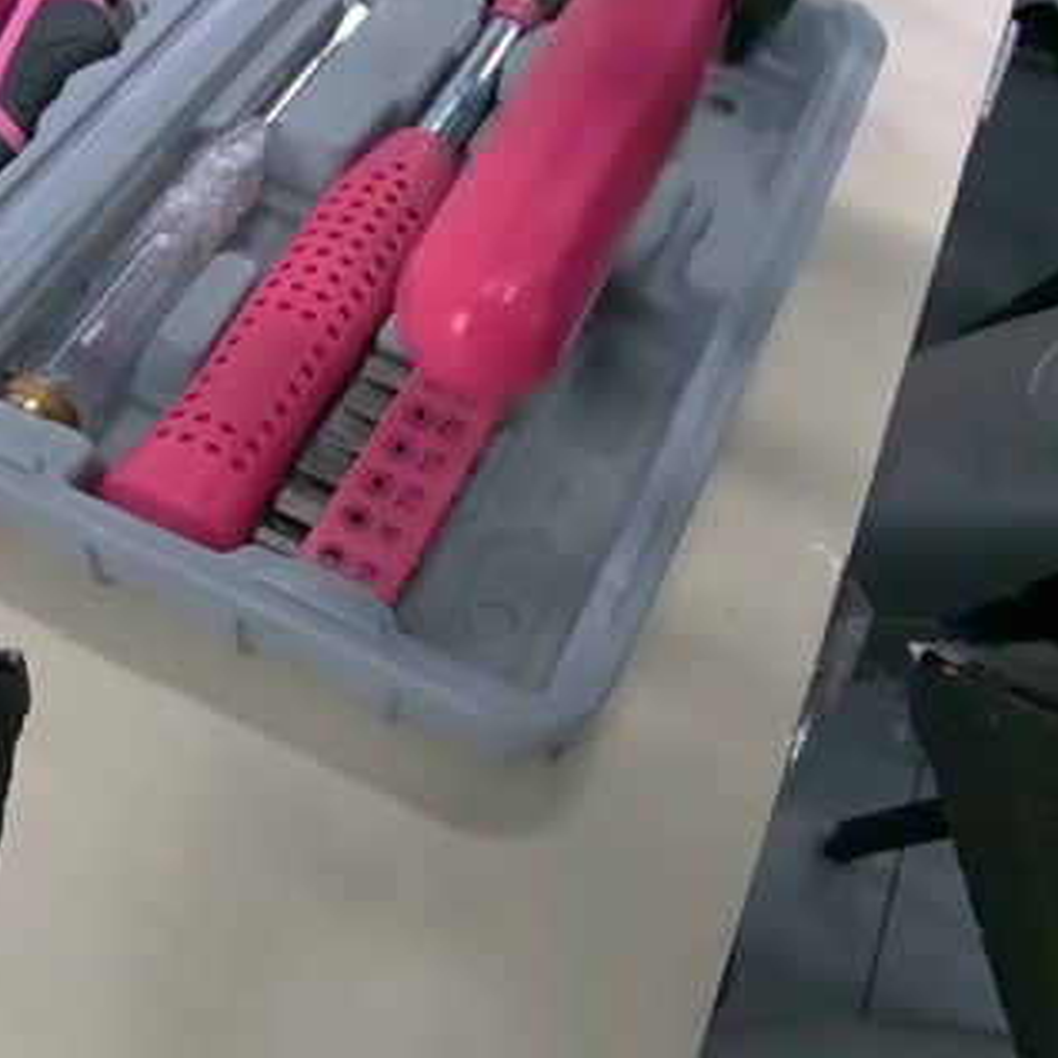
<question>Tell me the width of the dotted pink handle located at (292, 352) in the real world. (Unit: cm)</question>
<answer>Around 2.2 centimetres across.</answer>
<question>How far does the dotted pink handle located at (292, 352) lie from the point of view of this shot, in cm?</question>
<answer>Somewhere near 21.5 centimetres.</answer>
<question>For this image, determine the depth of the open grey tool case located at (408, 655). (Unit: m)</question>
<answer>Approximately 0.185 metres.</answer>
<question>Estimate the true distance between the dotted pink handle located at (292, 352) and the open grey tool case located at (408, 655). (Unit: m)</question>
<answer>Straight line: 0.060 metres.</answer>
